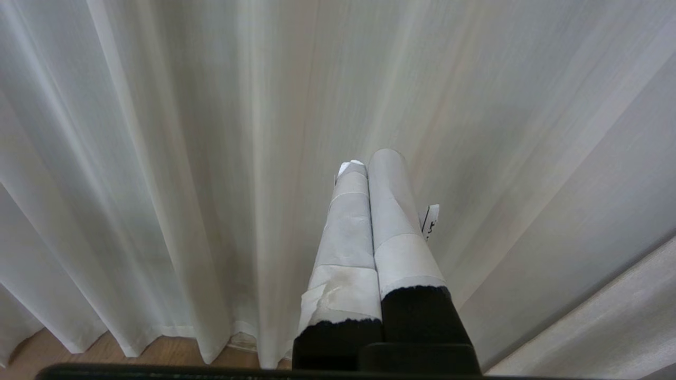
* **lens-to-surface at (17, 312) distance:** 88.4cm.
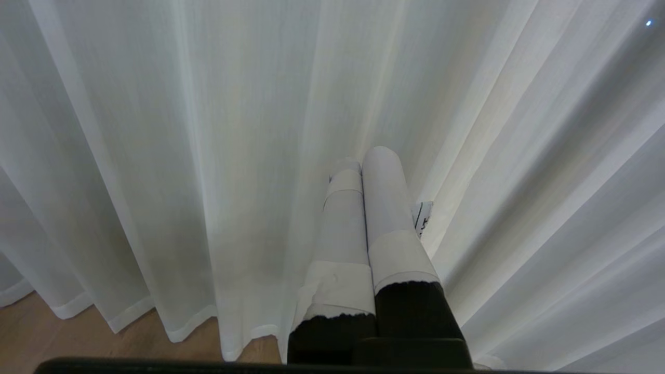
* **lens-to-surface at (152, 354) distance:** 94.7cm.
